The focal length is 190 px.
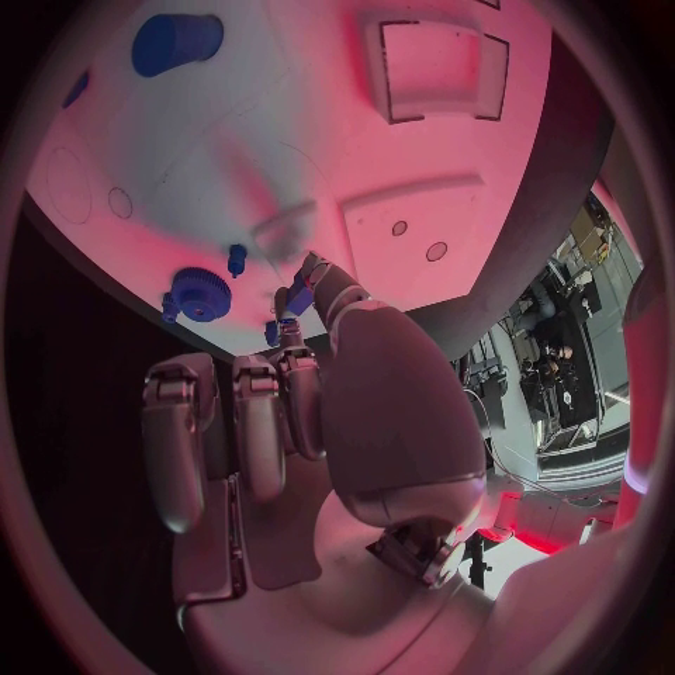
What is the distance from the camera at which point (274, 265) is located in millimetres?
153

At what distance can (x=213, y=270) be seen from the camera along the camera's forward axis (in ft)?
0.50

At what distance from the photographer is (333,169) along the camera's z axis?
0.342 feet

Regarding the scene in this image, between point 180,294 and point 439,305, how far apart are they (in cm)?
34.1

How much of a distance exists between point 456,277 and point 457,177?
11.9cm

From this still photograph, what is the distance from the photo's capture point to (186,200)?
0.09 m

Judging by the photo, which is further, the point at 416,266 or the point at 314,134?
the point at 416,266

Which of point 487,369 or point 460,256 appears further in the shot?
point 487,369

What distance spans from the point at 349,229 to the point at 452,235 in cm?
9.8

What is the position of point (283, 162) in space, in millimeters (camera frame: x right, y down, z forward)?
(-30, -85, 95)

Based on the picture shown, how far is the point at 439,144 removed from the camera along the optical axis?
89mm

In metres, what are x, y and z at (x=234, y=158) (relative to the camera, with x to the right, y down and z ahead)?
(-0.059, -0.085, 0.085)

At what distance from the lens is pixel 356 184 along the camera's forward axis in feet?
0.38

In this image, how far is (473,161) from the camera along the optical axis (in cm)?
9.4

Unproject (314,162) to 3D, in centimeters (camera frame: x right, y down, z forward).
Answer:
(-1.1, -8.7, 9.9)

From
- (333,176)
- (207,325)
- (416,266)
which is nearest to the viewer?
(333,176)

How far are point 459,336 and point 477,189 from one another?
1.200 ft

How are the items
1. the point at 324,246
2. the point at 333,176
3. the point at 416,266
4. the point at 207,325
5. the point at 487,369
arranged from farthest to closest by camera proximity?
the point at 487,369, the point at 207,325, the point at 416,266, the point at 324,246, the point at 333,176

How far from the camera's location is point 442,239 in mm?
148

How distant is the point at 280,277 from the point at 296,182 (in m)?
0.07

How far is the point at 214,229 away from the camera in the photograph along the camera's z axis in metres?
0.12

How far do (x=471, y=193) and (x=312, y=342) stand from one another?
10.41 inches

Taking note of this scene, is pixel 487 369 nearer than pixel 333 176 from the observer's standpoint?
No
